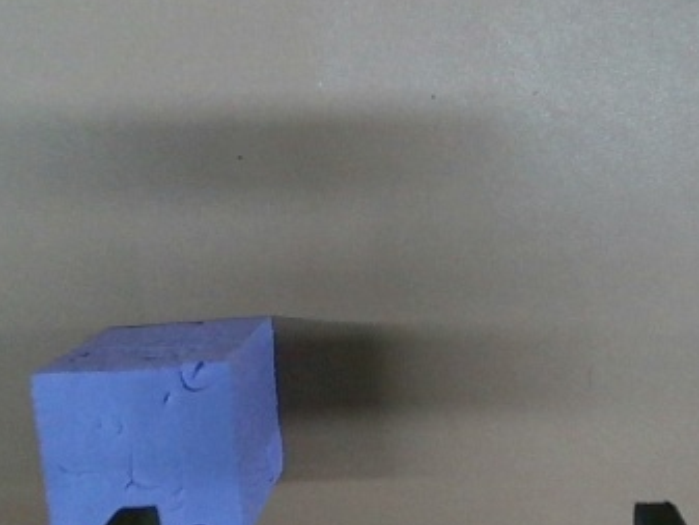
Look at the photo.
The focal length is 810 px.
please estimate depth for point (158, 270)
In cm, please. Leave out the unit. 31.3
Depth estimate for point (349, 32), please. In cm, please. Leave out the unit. 29.0
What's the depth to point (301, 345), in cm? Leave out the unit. 31.2
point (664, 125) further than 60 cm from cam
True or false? False
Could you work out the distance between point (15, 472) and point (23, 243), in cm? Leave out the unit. 9.0
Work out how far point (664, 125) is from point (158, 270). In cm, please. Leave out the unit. 19.7
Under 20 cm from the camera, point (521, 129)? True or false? False
